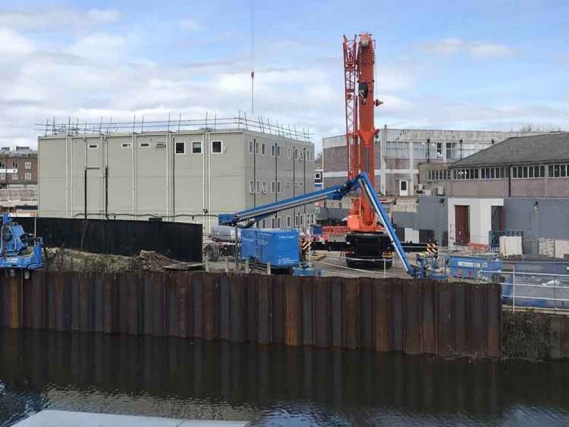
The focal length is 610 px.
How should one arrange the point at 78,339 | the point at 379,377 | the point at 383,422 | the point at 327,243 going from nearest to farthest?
the point at 383,422 → the point at 379,377 → the point at 78,339 → the point at 327,243

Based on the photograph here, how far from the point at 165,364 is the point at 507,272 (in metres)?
12.7

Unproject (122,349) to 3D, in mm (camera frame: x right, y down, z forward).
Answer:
(-6303, 5293, 23953)

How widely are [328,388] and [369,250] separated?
10268 mm

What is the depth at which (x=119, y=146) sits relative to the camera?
146ft

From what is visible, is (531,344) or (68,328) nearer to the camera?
(531,344)

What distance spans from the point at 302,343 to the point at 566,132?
102 ft

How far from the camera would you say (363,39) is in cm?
3156

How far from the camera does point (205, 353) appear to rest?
903 inches

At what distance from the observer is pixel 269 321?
75.9 feet

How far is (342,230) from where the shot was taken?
38.8 m

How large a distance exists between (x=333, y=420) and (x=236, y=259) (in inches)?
514

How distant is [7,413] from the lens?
59.3ft

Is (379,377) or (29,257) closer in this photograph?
(379,377)

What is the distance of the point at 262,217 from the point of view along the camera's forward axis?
108ft

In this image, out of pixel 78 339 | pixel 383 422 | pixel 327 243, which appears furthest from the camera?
pixel 327 243

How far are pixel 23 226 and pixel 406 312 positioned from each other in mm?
22533

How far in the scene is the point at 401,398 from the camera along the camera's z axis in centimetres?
1883

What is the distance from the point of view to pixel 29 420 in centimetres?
1391

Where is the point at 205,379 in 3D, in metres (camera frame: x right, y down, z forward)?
(-2.65, 5.57, 20.61)

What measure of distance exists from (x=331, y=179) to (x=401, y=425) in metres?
61.7

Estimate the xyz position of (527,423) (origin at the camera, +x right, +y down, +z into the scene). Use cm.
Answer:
(670, 580, 1698)

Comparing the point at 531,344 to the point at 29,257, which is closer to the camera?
the point at 531,344
